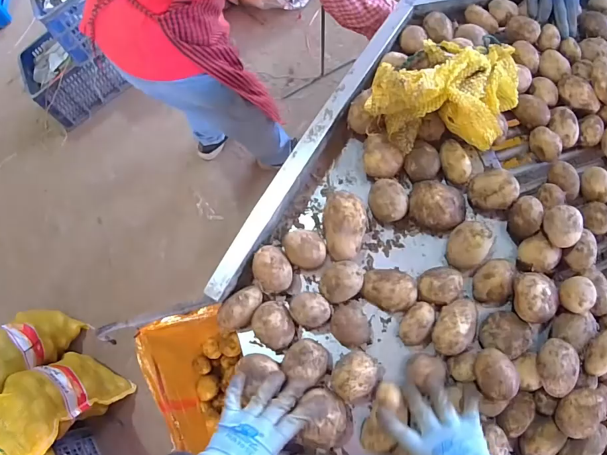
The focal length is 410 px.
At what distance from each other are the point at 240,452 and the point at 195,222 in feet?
3.383

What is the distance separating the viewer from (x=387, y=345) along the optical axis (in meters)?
0.518

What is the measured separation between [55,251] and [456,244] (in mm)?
1468

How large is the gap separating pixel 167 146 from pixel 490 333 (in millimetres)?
1299

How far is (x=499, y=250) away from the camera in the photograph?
1.737 ft

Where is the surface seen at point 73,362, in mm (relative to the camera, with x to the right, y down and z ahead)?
(-729, 417, 1088)

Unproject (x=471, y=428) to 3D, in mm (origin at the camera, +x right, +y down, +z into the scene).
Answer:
(194, 228, 397)

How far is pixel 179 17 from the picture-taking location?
59.1 centimetres

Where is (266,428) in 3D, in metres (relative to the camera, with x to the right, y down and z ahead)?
(-0.041, 0.223, 0.413)

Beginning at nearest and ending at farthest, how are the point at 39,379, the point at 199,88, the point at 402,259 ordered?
1. the point at 402,259
2. the point at 199,88
3. the point at 39,379

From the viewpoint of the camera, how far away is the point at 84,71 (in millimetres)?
1295

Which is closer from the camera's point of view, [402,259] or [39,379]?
[402,259]

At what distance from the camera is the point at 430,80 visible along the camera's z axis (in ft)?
1.554

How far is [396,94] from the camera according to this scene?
0.478m

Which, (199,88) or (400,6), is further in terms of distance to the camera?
(199,88)

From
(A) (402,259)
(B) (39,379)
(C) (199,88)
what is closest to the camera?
(A) (402,259)

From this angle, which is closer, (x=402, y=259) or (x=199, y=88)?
(x=402, y=259)

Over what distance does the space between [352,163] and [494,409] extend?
391 millimetres

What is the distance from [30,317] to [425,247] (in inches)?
49.02

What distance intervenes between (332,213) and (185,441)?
412 mm

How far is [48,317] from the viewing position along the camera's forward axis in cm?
115.6

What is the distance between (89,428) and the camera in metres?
1.159

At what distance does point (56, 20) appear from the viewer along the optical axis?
3.286 feet
